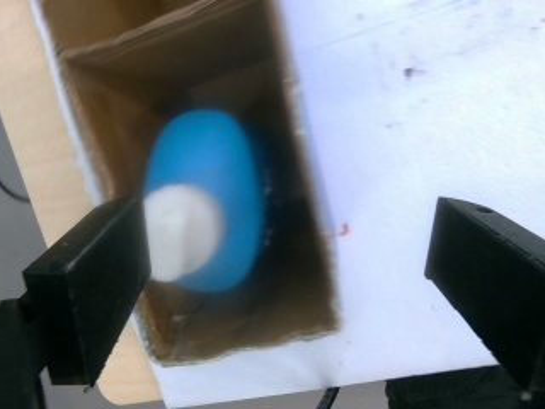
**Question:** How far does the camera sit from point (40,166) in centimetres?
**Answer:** approx. 36.7 cm

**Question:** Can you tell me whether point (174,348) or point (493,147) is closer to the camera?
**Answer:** point (174,348)

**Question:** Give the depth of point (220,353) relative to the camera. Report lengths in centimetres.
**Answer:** approx. 16.7 cm

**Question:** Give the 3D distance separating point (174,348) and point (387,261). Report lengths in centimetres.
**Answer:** approx. 20.6 cm

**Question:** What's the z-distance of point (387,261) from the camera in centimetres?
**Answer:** approx. 32.3 cm

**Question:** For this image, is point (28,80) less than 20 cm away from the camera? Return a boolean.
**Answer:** false

